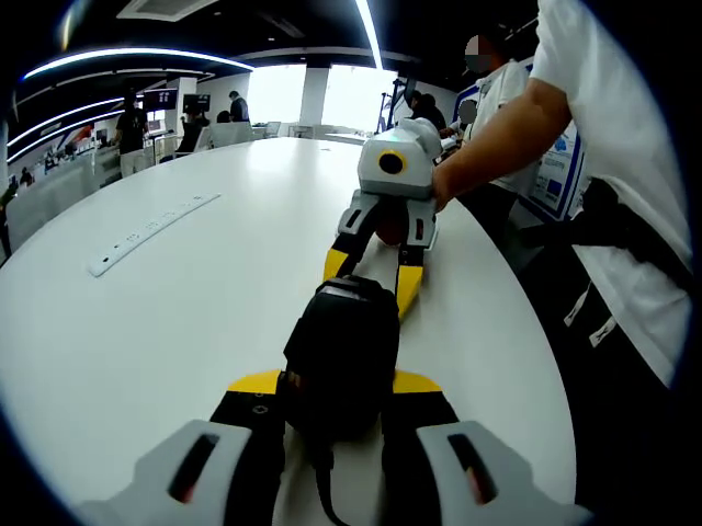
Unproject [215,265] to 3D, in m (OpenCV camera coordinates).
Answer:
(-0.143, -0.002, 0.225)

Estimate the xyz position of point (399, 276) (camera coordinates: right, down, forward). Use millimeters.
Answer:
(46, 8, 196)

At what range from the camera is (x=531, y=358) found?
176 millimetres

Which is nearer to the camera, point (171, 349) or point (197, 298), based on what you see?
point (171, 349)

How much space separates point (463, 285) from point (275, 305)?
0.224m

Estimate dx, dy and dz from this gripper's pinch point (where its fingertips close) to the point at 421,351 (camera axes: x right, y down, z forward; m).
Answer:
(0.060, 0.012, 0.063)

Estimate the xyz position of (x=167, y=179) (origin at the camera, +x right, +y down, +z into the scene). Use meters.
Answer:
(-0.515, -0.255, 0.484)

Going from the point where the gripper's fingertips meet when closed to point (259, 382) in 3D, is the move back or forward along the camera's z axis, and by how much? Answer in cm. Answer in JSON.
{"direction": "back", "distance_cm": 2.5}

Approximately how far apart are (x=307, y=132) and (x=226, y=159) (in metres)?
4.852

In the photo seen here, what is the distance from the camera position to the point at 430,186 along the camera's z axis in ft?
0.683

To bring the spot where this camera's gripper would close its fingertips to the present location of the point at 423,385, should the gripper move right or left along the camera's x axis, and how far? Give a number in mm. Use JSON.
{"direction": "right", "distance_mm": 32}

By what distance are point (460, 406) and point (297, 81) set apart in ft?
20.585

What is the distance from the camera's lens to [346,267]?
21.8cm

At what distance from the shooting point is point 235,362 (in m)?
0.143

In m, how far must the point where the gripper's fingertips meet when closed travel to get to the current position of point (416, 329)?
0.103

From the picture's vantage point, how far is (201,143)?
6.203 feet

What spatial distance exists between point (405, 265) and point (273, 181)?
0.433 meters

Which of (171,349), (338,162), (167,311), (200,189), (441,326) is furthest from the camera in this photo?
(338,162)

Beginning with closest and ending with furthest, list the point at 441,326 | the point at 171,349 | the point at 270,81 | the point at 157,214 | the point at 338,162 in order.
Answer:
the point at 171,349, the point at 441,326, the point at 157,214, the point at 338,162, the point at 270,81

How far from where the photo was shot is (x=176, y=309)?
166 millimetres

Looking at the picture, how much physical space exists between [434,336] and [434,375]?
0.042 m

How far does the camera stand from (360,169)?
21.4 cm

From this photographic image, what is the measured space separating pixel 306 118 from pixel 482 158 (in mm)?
5773

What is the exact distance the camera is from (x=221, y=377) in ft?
0.428

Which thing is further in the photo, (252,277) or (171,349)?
(252,277)

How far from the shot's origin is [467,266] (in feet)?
1.021

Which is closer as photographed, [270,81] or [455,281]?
[455,281]
